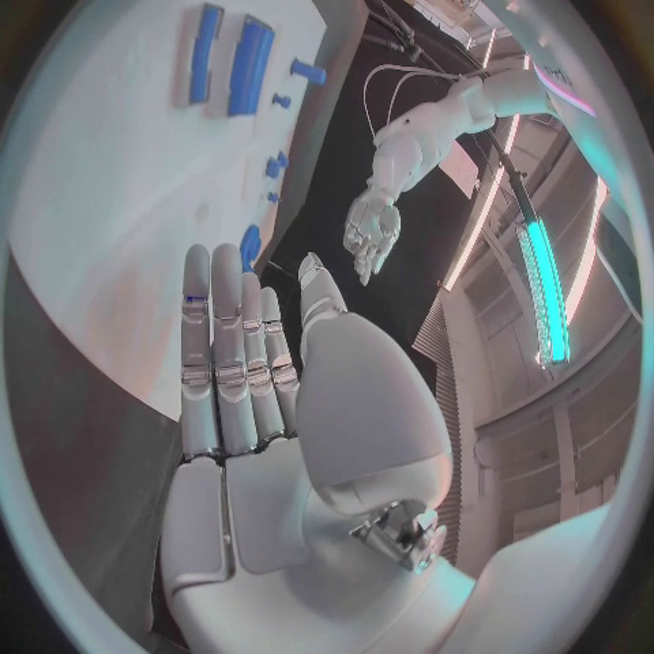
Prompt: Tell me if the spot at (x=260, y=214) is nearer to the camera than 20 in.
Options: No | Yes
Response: Yes

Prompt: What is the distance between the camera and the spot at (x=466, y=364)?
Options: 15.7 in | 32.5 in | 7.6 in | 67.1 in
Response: 67.1 in

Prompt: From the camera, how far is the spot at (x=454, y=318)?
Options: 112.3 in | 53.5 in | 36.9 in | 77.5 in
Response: 77.5 in

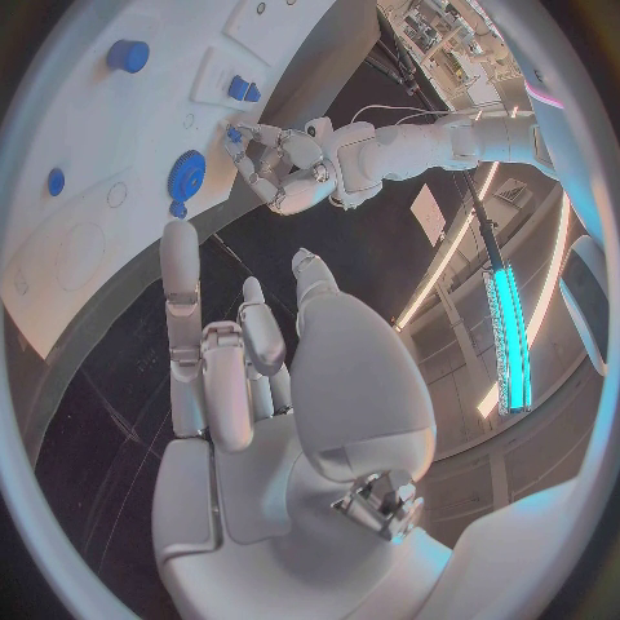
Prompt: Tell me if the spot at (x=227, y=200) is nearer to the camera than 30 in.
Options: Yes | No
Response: Yes

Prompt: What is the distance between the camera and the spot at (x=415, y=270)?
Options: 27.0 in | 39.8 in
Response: 39.8 in

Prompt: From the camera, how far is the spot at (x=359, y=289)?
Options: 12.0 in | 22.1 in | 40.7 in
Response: 40.7 in

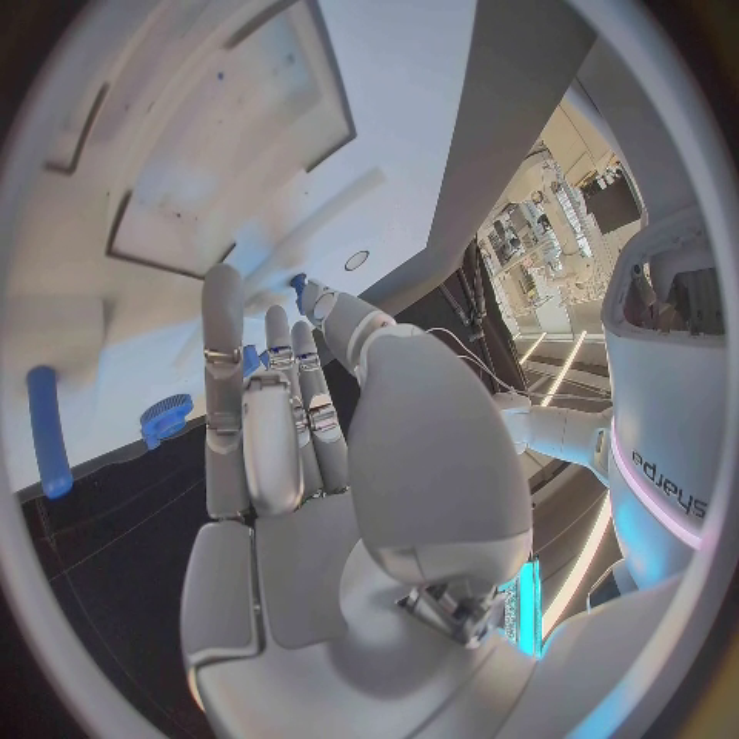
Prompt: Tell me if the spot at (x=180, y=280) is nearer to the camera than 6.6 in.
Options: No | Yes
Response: Yes

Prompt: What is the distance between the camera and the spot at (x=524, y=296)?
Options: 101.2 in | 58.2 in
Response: 101.2 in

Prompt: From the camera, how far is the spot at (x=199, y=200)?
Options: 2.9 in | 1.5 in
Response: 1.5 in

